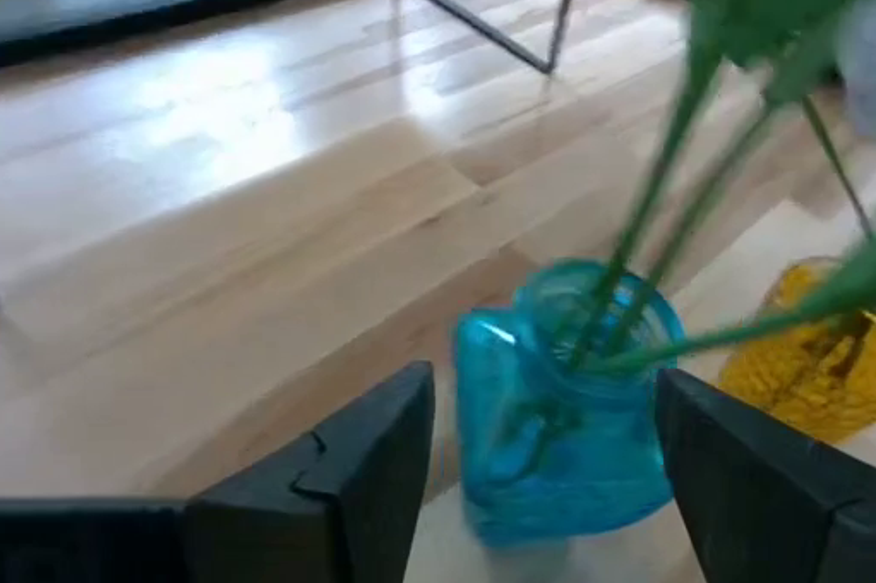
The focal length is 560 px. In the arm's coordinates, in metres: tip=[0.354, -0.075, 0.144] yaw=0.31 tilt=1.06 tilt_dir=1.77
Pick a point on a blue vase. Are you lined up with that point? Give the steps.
Blue vase: at (566, 415)
Going straight down, the gripper lands at: (489, 523)
Offset right in the picture ≈ 0.014 m
Offset up in the picture ≈ 0.018 m
Picture right, in the arm's axes = (cos(yaw), sin(yaw)) = (cos(0.31), sin(0.31)) = (0.952, 0.305)
Picture up, in the arm's axes = (-sin(yaw), cos(yaw)) = (-0.305, 0.952)
Move = offset right * picture right + offset up * picture up = 0.014 * (0.952, 0.305) + 0.018 * (-0.305, 0.952) = (0.008, 0.021) m
Goal = tip + move = (0.354, -0.075) + (0.008, 0.021) = (0.362, -0.054) m
Distance to move = sqrt(0.008^2 + 0.021^2) = 0.022 m
Lined up (within 0.02 m)? 0.022 >= 0.02, so no
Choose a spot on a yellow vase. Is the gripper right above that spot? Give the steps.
Yellow vase: at (842, 352)
Going straight down, the gripper lands at: (489, 523)
Offset right in the picture ≈ 0.146 m
Offset up in the picture ≈ 0.074 m
Picture right, in the arm's axes = (cos(yaw), sin(yaw)) = (cos(0.31), sin(0.31)) = (0.952, 0.305)
Picture up, in the arm's axes = (-sin(yaw), cos(yaw)) = (-0.305, 0.952)
Move = offset right * picture right + offset up * picture up = 0.146 * (0.952, 0.305) + 0.074 * (-0.305, 0.952) = (0.116, 0.115) m
Goal = tip + move = (0.354, -0.075) + (0.116, 0.115) = (0.470, 0.040) m
Distance to move = sqrt(0.116^2 + 0.115^2) = 0.163 m
Lined up (within 0.02 m)? 0.163 >= 0.02, so no
